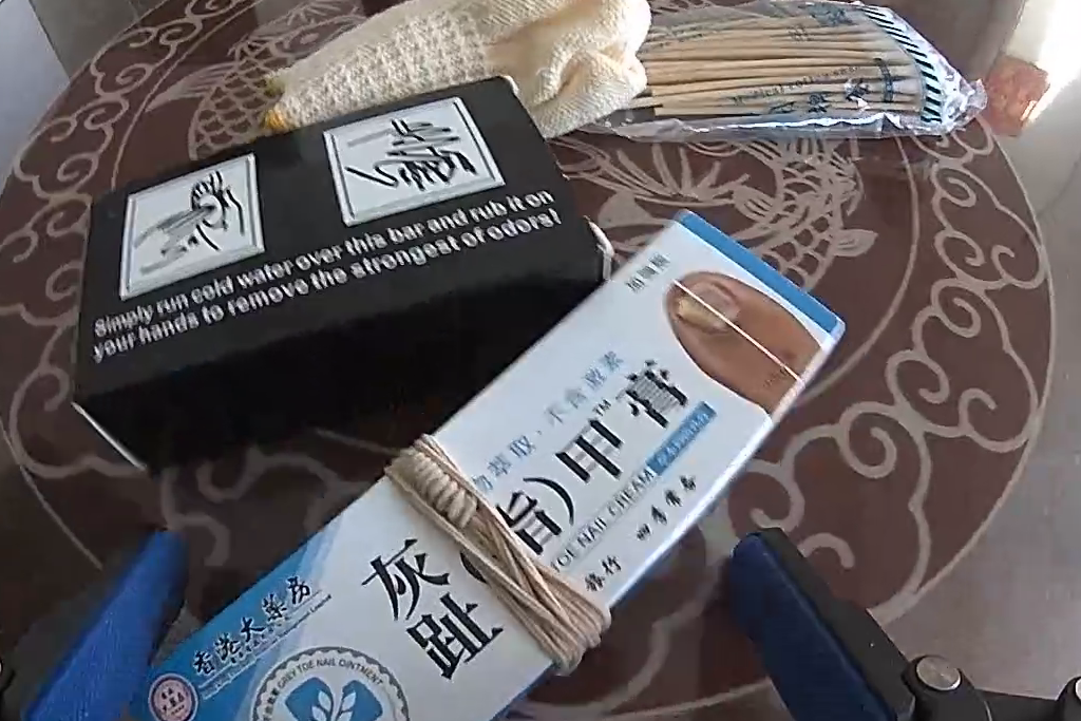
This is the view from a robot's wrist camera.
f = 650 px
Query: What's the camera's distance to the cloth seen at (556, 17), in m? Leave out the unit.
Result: 0.141
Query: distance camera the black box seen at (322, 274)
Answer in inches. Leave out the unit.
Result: 4.2
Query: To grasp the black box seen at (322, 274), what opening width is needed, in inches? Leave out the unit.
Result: 2.3
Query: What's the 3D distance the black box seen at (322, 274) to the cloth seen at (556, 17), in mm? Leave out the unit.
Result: 88
